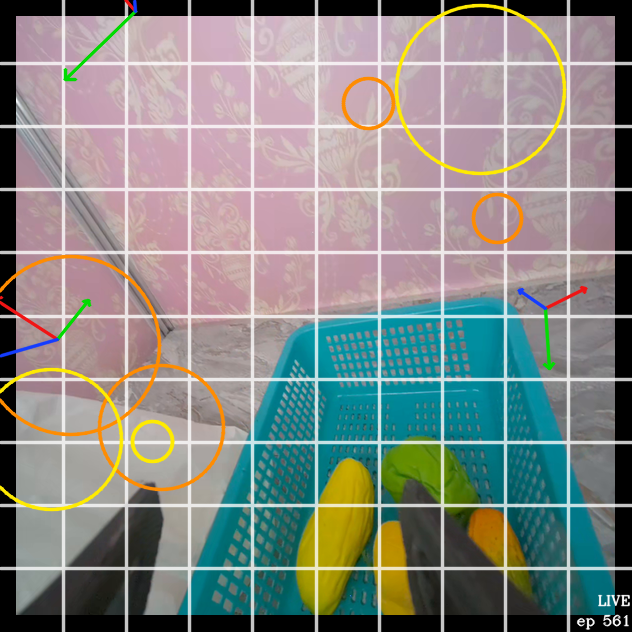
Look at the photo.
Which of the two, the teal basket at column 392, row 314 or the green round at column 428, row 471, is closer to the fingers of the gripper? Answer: The green round — that one's closer.
